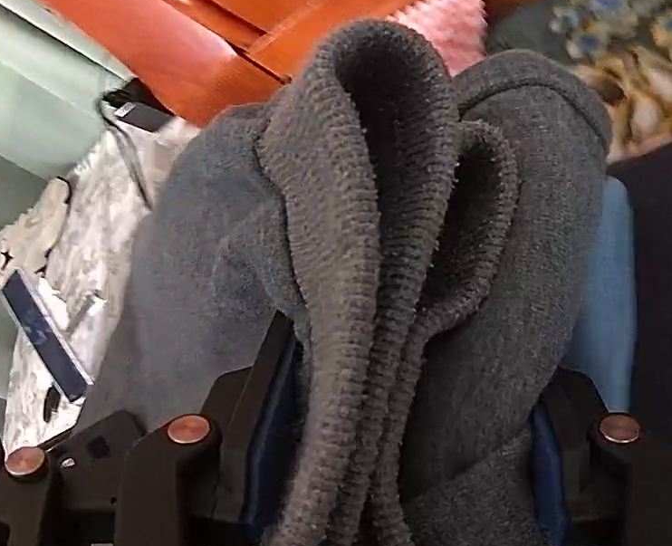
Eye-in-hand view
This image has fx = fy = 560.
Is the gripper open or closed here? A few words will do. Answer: Open, jaws spread apart
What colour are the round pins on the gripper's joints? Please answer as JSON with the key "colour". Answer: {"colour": "copper"}
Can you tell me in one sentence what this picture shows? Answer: A black two-jawed gripper is around a bunched-up piece of dark grey ribbed fabric, with orange, pale green and patterned surfaces in the background.
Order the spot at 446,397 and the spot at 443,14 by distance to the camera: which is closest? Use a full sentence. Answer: Of the spot at 446,397 and the spot at 443,14, the camera is closer to the spot at 446,397.
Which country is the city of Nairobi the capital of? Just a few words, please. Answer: Kenya
